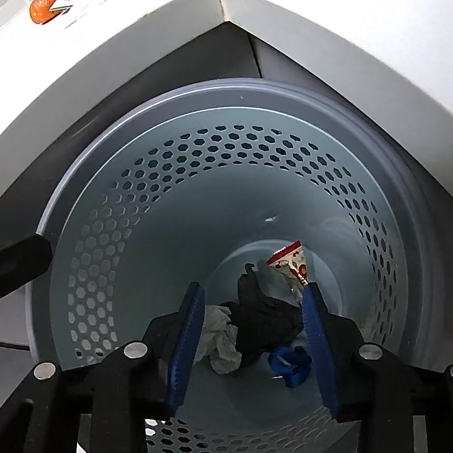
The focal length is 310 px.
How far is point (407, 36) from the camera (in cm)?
9.4
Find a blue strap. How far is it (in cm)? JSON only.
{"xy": [291, 363], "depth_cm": 31.5}
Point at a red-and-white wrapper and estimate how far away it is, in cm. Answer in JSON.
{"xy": [288, 261], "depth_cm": 35.8}
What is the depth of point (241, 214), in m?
0.34
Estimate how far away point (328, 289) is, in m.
0.32
